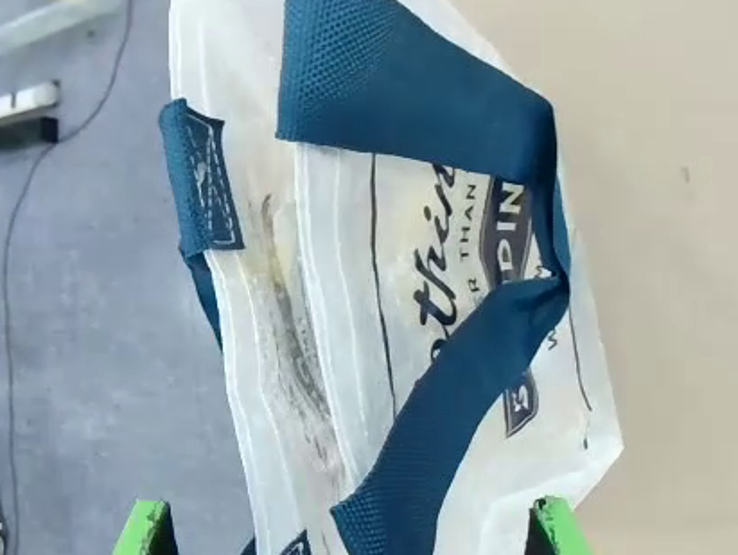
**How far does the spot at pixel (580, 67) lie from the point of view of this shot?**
around 38.7cm

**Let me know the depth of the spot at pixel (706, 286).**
around 38.3cm

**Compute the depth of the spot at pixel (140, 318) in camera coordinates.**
around 152.5cm

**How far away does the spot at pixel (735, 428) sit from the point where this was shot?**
around 38.5cm

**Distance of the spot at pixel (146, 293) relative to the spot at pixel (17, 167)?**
around 55.8cm

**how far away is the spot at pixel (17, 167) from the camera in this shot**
around 160.2cm

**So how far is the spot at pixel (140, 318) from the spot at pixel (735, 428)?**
around 139.6cm

